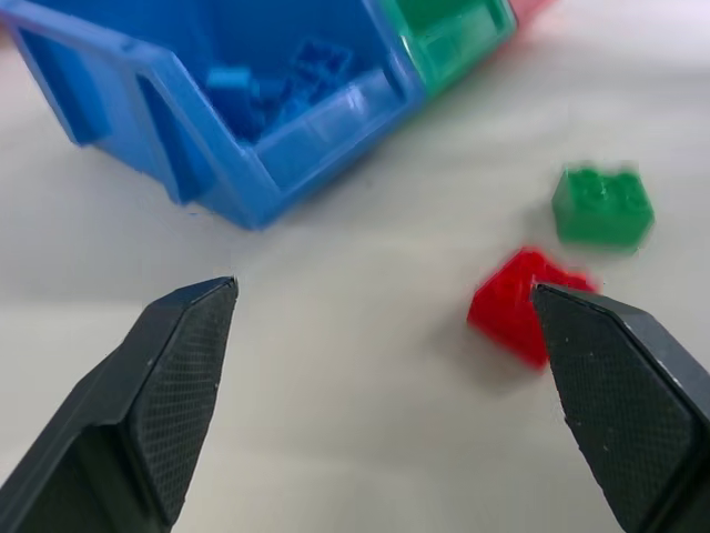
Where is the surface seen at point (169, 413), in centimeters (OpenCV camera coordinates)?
(-2.8, 2.2, 6.6)

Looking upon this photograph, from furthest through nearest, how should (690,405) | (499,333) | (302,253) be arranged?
1. (302,253)
2. (499,333)
3. (690,405)

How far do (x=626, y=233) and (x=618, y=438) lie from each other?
0.467 ft

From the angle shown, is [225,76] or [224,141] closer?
[224,141]

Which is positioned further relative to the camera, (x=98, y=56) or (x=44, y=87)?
(x=44, y=87)

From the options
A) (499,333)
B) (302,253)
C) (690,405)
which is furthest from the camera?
(302,253)

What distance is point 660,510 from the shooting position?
62 mm

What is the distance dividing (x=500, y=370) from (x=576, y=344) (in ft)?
0.240

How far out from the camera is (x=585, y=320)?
0.267 ft

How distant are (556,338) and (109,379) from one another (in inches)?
3.30

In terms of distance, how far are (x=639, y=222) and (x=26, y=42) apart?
0.289 m

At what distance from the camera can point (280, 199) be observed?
17.6 cm

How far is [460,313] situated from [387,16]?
5.96 inches

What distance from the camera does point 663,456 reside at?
0.202 feet

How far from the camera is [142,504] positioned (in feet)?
0.206

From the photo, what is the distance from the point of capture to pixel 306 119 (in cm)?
18.7

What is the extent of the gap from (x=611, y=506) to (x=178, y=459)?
0.234 feet

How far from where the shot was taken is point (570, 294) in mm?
88

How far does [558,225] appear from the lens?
201 millimetres

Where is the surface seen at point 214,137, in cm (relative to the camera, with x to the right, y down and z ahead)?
(-5.2, -4.9, 16.2)

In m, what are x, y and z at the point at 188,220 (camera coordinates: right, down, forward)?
(-0.084, -0.024, 0.219)

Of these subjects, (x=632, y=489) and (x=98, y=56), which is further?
(x=98, y=56)

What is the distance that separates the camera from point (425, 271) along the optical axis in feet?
0.615
